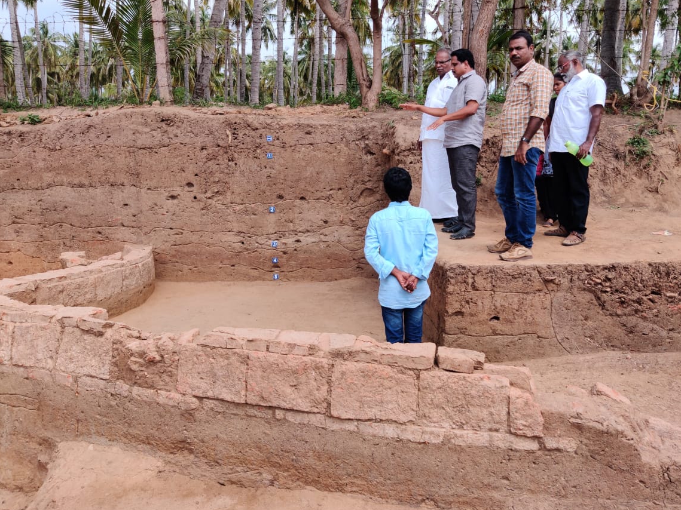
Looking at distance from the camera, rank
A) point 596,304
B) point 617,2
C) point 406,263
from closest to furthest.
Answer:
point 406,263
point 596,304
point 617,2

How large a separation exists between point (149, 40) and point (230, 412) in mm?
8103

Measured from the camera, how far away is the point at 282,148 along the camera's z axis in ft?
24.3

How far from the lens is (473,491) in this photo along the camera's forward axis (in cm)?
304

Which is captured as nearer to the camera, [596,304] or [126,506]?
[126,506]

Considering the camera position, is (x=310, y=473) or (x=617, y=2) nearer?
(x=310, y=473)

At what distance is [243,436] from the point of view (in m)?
3.43

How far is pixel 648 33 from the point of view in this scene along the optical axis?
7.37 m

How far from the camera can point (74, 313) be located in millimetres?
3960

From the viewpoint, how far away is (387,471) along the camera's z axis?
3149 mm

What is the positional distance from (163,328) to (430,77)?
72.9ft

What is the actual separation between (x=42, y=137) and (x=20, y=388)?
4.99 meters

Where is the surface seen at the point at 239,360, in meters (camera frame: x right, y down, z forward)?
(-0.62, 0.64, 3.33)

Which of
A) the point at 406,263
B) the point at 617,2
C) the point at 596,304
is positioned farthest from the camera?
the point at 617,2

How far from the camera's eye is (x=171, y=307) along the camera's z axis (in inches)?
258

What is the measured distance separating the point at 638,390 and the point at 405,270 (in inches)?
80.3

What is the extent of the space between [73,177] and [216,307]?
10.5 feet

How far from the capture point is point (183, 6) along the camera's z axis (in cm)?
2503

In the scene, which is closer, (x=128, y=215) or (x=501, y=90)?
(x=128, y=215)

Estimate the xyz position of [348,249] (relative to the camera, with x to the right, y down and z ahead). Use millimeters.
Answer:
(108, -70, 7390)

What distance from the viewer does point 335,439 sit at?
127 inches

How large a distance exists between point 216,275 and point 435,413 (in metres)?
5.07

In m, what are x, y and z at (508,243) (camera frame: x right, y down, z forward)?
(1.45, -0.10, 4.64)
